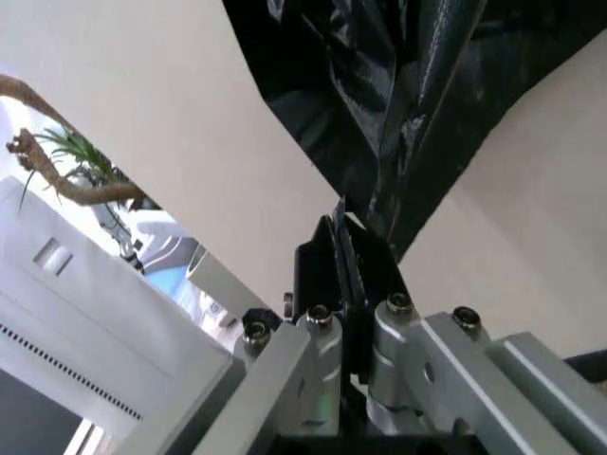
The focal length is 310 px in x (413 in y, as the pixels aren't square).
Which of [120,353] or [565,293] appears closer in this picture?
[565,293]

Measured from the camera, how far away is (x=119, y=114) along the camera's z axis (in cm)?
46.0

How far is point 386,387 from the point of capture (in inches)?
3.63

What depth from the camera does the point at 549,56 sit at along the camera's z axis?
0.25m

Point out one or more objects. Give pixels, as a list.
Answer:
- garbage bag [394, 142]

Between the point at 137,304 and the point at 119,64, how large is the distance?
784mm

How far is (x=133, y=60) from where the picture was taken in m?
0.40

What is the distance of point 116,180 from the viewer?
982 millimetres

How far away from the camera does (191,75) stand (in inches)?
15.30

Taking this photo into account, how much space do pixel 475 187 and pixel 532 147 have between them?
2.43 inches

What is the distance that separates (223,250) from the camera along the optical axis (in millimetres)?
573

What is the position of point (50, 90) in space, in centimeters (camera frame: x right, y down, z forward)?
(-38.8, -16.0, 47.1)

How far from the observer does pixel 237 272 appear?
0.59 m

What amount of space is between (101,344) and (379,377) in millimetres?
1085

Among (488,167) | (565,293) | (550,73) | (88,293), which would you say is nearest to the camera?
(550,73)

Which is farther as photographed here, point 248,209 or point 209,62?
point 248,209

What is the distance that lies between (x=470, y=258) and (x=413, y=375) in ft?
1.28

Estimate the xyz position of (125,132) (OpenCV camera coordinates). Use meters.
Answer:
(-0.275, -0.113, 0.478)
